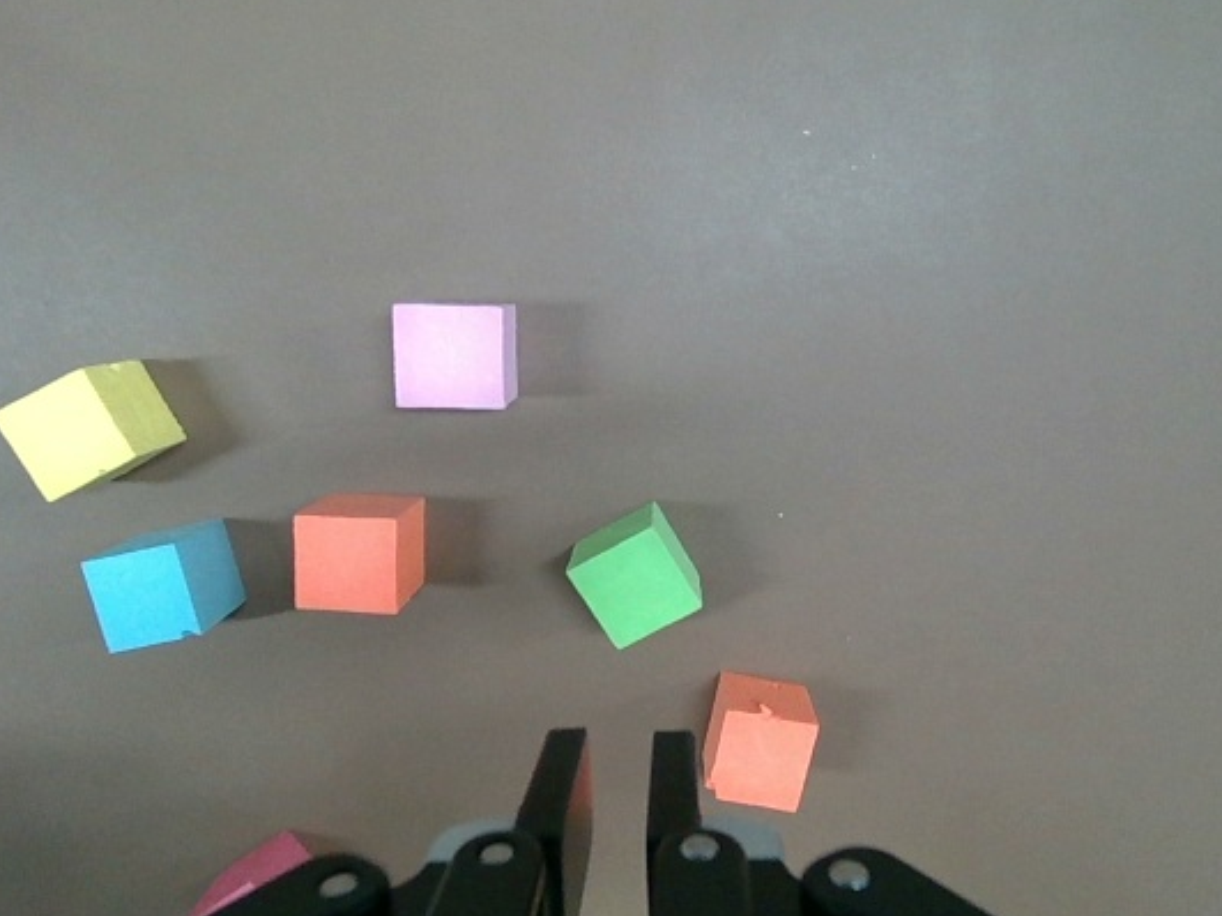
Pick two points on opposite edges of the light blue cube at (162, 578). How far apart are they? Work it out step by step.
Physical span ≈ 6.6 cm
Edge pixels: (150, 535), (180, 639)
Span in the image = sqrt((180 - 150)^2 + (639 - 535)^2) = 108 px
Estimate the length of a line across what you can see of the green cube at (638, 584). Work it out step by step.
Physical span ≈ 7.1 cm
Edge pixels: (606, 528), (664, 628)
Span in the image = sqrt((664 - 606)^2 + (628 - 528)^2) = 116 px
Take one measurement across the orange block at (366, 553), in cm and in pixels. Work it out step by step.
Physical span ≈ 7.7 cm
Edge pixels: (294, 551), (423, 555)
Span in the image = sqrt((423 - 294)^2 + (555 - 551)^2) = 129 px
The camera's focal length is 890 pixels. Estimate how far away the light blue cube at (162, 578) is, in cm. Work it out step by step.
Depth = focal length * physical span / span in the image = 890 * 6.6 / 108 = 54.4 cm
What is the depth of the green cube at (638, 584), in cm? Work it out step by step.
Depth = focal length * physical span / span in the image = 890 * 7.1 / 116 = 54.5 cm
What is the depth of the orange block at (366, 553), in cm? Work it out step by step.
Depth = focal length * physical span / span in the image = 890 * 7.7 / 129 = 53.1 cm
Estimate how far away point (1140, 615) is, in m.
0.605
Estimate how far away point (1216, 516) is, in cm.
59.2
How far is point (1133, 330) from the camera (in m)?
0.568
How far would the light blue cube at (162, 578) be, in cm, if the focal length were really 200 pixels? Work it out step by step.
Depth = focal length * physical span / span in the image = 200 * 6.6 / 108 = 12.2 cm
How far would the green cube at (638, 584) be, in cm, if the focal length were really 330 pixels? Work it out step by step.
Depth = focal length * physical span / span in the image = 330 * 7.1 / 116 = 20.2 cm
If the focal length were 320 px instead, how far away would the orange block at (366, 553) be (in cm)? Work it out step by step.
Depth = focal length * physical span / span in the image = 320 * 7.7 / 129 = 19.1 cm
